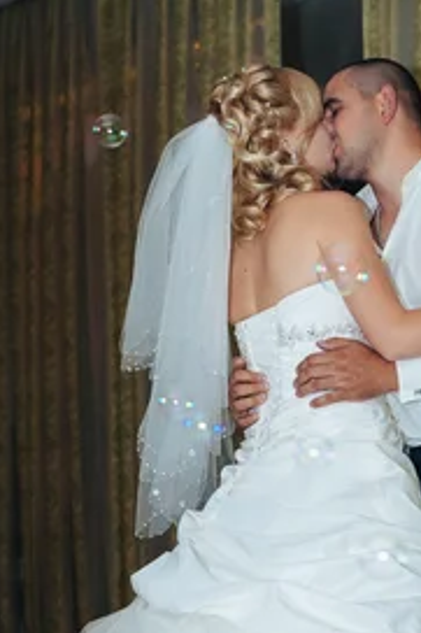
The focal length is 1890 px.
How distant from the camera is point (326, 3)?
6186 millimetres

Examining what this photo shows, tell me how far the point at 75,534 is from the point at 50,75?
1856mm

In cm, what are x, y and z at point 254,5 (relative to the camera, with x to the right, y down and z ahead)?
(15, -106, 656)

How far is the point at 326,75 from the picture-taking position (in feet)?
20.2

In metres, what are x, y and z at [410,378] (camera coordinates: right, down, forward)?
(0.35, 0.11, 3.26)

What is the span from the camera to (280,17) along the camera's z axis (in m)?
6.33

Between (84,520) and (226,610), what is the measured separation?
4319 millimetres

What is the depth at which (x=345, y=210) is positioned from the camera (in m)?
3.17

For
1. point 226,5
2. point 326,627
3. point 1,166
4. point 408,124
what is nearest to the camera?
point 326,627

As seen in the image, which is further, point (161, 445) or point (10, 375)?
point (10, 375)

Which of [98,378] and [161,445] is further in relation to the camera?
[98,378]

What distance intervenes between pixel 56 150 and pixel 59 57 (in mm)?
366

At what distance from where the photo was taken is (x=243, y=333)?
10.9ft

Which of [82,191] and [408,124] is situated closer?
[408,124]

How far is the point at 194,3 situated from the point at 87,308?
1.30 m

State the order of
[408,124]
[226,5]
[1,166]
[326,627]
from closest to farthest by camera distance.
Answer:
1. [326,627]
2. [408,124]
3. [226,5]
4. [1,166]

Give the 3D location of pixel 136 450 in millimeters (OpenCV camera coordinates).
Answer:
(-272, 489, 6908)

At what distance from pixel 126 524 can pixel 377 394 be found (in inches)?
152

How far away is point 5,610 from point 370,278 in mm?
4735

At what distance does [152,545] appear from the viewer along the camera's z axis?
22.6ft

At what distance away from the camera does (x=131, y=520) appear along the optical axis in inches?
274

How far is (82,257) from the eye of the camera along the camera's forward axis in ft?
24.7

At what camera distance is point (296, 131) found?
10.9ft
